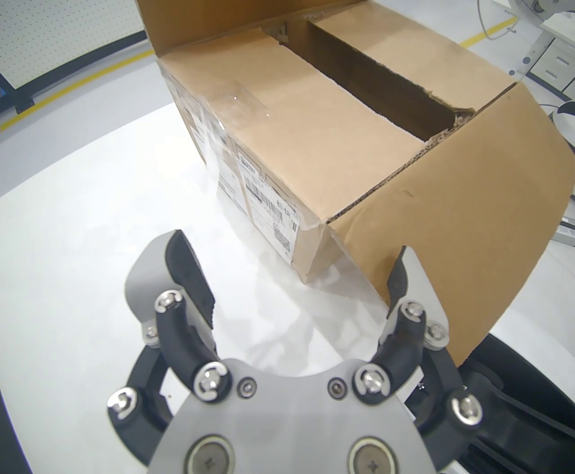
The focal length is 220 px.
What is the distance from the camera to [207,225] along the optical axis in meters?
0.30

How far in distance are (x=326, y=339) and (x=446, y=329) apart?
18.5cm

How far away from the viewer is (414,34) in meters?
0.23

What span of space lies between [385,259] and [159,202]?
12.67 inches

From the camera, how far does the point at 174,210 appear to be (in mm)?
309

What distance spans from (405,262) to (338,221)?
1.69 inches

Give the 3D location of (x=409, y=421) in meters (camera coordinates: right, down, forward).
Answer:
(0.029, 0.046, 0.050)

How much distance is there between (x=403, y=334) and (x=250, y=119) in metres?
0.17

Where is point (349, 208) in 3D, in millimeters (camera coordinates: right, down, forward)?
(35, -18, 134)

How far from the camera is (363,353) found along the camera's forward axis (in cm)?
23.9

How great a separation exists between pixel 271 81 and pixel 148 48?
7.606 feet

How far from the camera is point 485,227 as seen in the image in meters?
0.14

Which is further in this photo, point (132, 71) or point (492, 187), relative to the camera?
point (132, 71)

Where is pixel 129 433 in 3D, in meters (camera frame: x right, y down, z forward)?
(-0.046, 0.055, 0.055)

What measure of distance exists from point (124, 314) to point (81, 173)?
256mm

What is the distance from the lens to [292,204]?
15.1 cm

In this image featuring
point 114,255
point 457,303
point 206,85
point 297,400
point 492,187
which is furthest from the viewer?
point 114,255

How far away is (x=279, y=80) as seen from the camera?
18.7 centimetres

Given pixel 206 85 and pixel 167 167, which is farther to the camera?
pixel 167 167

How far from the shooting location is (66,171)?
1.082 feet

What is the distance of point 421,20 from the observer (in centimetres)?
215.5

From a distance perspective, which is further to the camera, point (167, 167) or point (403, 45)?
point (167, 167)

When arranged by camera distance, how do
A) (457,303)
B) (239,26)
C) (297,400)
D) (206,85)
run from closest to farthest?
(297,400)
(457,303)
(206,85)
(239,26)
